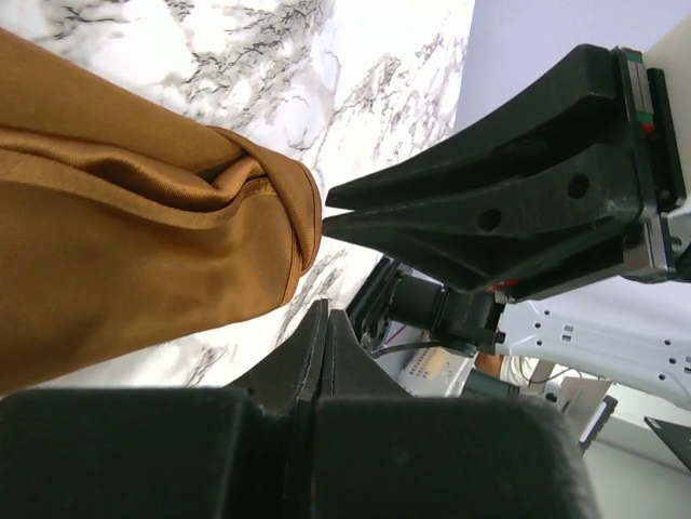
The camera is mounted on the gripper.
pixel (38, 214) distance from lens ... 11.2 cm
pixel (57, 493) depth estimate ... 2.9 cm
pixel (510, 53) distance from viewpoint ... 59.5 cm
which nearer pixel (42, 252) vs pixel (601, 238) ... Pixel (42, 252)
